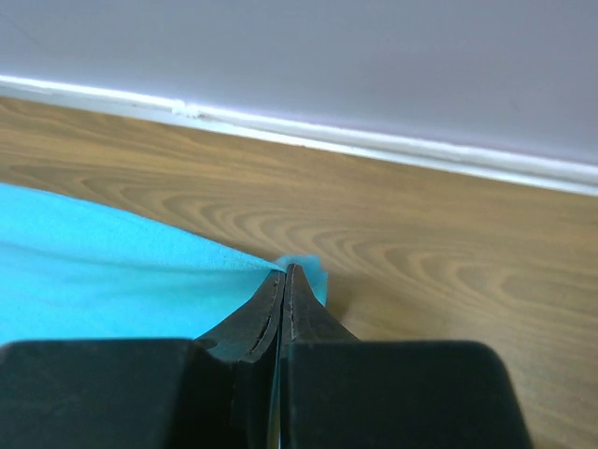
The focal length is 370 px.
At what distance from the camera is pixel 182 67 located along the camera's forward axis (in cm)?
27.6

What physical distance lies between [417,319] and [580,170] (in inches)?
5.03

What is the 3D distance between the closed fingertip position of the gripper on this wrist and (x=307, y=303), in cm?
4.7

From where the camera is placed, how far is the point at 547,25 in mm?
149

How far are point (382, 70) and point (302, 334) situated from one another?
17.4 cm

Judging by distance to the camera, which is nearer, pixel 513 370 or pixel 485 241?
pixel 513 370

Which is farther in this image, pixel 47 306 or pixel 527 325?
pixel 47 306

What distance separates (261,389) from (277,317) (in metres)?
0.037

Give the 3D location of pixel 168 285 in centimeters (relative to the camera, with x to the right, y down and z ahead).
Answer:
(-7.5, 3.3, 20.9)

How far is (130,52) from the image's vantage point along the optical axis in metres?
0.279

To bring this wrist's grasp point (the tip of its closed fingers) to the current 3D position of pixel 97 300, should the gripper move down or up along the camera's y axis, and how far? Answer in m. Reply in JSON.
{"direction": "down", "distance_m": 0.024}

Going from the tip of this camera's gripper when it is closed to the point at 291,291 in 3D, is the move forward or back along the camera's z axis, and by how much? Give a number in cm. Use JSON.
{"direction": "back", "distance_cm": 3.5}

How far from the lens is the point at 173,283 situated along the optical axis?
0.685 feet

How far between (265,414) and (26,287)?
0.237 m

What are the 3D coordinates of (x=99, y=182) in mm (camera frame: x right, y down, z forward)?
(-174, -38, 316)

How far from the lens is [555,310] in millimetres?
193

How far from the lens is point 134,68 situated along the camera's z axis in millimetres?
301

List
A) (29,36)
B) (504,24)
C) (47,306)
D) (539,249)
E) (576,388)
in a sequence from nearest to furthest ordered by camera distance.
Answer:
(504,24), (576,388), (539,249), (47,306), (29,36)

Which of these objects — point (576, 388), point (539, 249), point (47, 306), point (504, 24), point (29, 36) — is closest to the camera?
point (504, 24)

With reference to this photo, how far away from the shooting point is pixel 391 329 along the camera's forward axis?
21.4 centimetres

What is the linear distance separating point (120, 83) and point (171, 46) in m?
0.112

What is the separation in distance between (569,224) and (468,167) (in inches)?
2.47

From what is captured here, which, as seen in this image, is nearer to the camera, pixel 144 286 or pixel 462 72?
pixel 462 72

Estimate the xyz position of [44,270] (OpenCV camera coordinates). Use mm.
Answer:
(-162, 28, 231)

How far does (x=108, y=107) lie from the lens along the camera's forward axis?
0.344 meters

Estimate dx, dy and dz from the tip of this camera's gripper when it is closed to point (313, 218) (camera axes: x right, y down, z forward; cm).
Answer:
(1.4, -2.5, 10.0)

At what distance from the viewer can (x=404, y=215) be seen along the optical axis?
231 millimetres
